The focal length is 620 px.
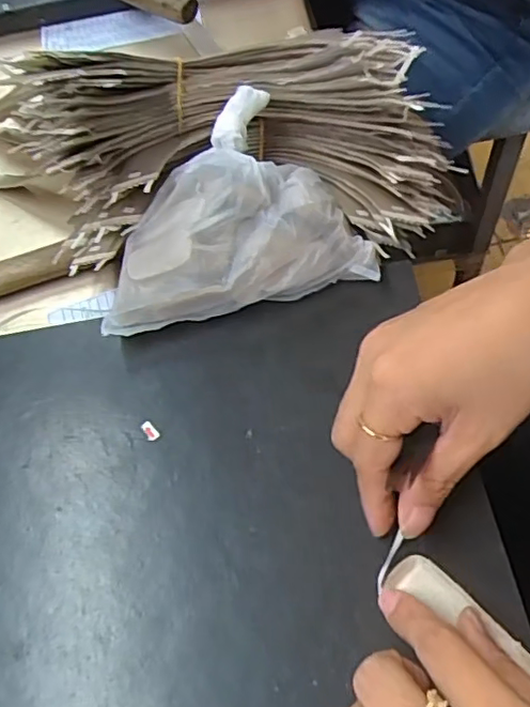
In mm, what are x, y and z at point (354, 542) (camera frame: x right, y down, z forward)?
(42, 89, 302)

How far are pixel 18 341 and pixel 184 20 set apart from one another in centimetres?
29.3

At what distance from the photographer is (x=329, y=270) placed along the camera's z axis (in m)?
0.352

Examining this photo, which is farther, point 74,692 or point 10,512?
point 10,512

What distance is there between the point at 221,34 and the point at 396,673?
48.1cm

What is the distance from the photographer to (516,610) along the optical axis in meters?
0.283

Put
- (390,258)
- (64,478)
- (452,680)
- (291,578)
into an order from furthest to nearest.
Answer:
(390,258)
(64,478)
(291,578)
(452,680)

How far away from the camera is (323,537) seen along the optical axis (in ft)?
1.005

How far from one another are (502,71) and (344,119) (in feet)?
1.191

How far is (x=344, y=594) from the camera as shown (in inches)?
11.59

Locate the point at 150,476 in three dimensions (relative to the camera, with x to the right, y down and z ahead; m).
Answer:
(-0.060, 0.064, 0.327)

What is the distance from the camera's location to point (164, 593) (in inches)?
11.87

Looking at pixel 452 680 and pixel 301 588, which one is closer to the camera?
pixel 452 680

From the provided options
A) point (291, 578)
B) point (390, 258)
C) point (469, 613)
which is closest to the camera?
point (469, 613)

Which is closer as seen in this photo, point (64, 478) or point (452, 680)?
point (452, 680)

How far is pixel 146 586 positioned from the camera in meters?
0.304

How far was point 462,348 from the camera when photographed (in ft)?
0.827

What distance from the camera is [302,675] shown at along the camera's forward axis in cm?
28.1

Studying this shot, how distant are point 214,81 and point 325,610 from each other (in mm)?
318

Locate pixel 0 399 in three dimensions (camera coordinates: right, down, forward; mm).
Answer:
(-153, 26, 356)

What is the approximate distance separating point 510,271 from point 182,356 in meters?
0.177

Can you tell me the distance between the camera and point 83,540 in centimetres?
31.6

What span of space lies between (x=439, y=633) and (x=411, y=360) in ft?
0.344
